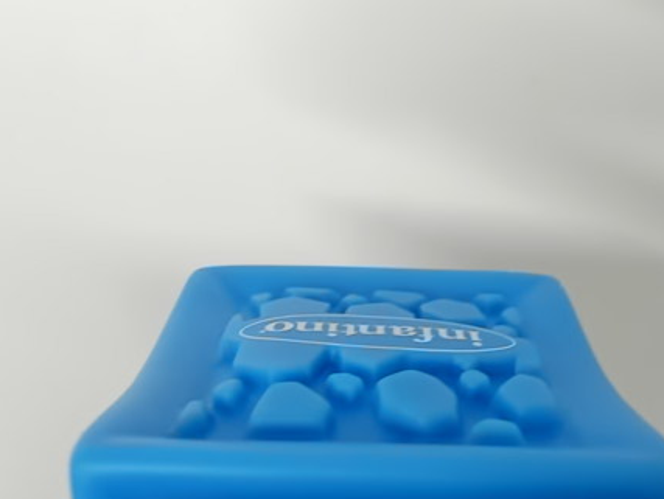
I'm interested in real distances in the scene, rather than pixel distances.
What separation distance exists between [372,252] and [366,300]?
2.96 inches

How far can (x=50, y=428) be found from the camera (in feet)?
0.655

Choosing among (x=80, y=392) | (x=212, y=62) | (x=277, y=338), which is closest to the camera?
(x=277, y=338)

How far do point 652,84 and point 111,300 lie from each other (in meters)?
0.132

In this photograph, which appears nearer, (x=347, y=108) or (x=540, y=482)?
(x=540, y=482)

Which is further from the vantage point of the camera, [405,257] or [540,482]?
[405,257]

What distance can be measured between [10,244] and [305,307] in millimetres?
109

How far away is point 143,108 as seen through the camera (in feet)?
0.577

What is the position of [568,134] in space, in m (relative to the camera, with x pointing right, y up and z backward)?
(0.052, 0.026, -0.172)

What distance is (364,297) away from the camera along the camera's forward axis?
0.355 feet

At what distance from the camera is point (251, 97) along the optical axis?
17.4 centimetres

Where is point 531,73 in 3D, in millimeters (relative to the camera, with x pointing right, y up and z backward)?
(43, 38, -169)

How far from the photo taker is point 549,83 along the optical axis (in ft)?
0.554

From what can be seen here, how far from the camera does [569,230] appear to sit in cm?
17.8

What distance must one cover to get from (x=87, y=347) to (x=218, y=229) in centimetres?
4.4

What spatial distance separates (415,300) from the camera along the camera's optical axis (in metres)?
0.108

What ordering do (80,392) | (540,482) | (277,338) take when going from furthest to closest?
(80,392), (277,338), (540,482)

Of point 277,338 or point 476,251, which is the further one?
point 476,251

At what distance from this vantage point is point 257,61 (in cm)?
17.2

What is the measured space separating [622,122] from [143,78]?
105 millimetres

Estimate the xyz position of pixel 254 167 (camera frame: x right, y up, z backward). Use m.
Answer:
(-0.017, 0.019, -0.178)

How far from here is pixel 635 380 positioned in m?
0.187
